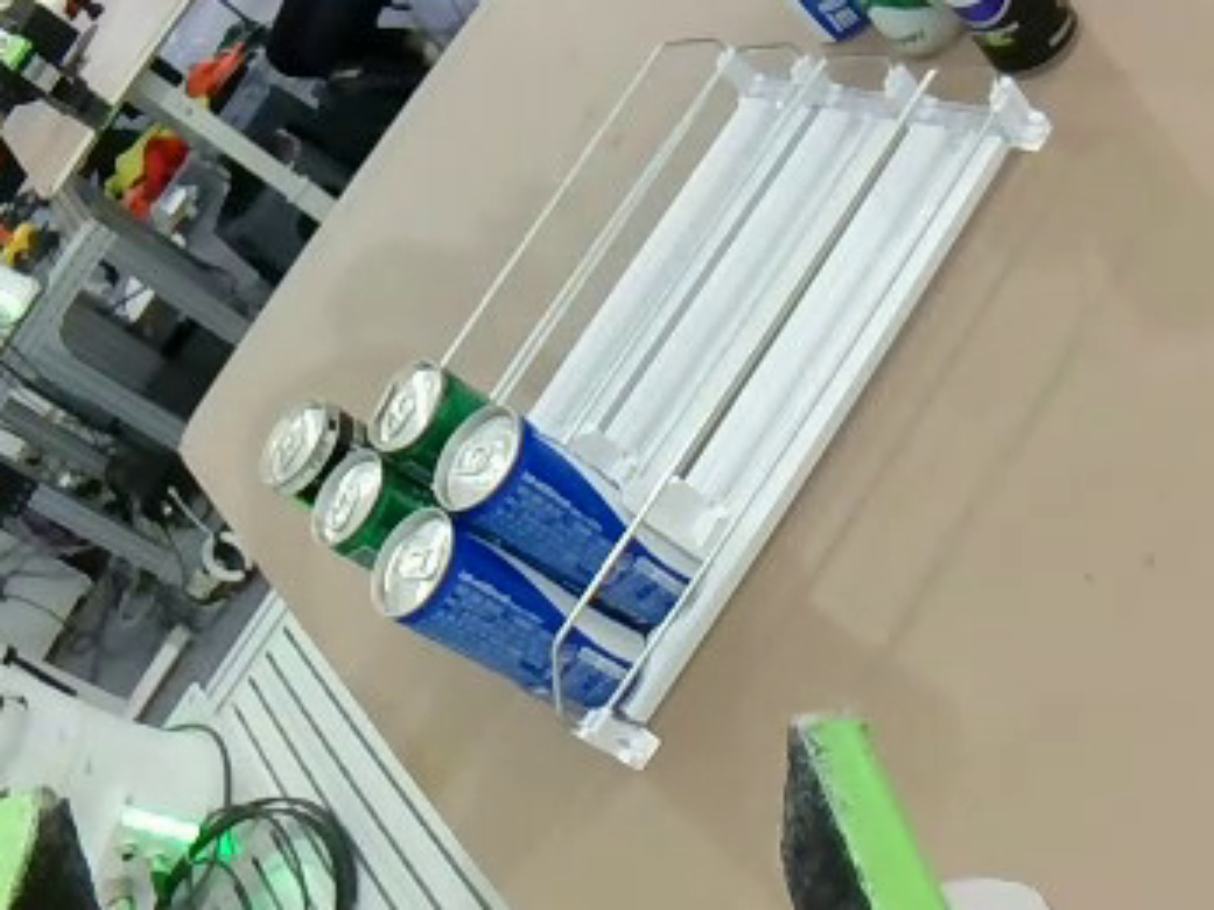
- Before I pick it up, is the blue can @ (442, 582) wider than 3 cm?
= Yes.
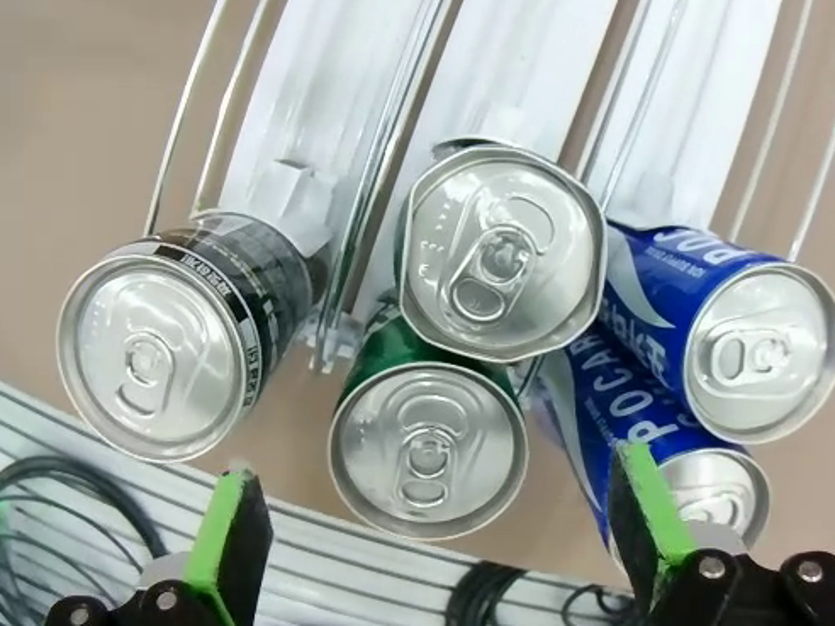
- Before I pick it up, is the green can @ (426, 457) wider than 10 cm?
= No.
